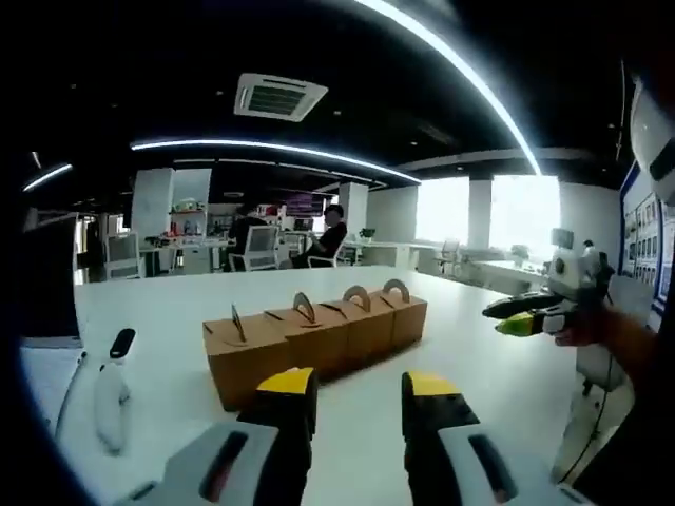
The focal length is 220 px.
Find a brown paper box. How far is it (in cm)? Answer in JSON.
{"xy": [314, 329], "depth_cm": 28.2}
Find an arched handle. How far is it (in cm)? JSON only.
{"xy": [357, 292], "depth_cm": 38.1}
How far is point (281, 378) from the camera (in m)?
0.092
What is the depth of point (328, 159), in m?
4.495
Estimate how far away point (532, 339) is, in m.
0.394
